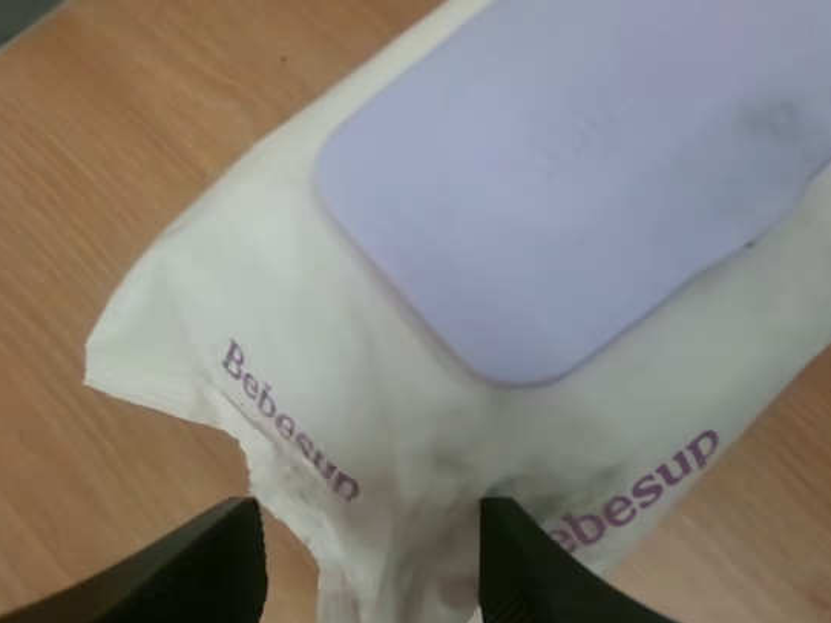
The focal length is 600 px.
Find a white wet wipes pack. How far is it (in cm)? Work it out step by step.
Location: (279, 321)
Opposite edges: (390, 47), (704, 468)
Size in the image = √((704 - 390)² + (468 - 47)²) = 525 px
Actual size ≈ 11.4 cm
Distance from the camera = focal length × actual size / size in the image = 600 × 11.4 / 525 = 13.0 cm
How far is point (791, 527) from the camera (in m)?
0.166
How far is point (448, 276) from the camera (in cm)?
11.2
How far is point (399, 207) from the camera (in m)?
0.118
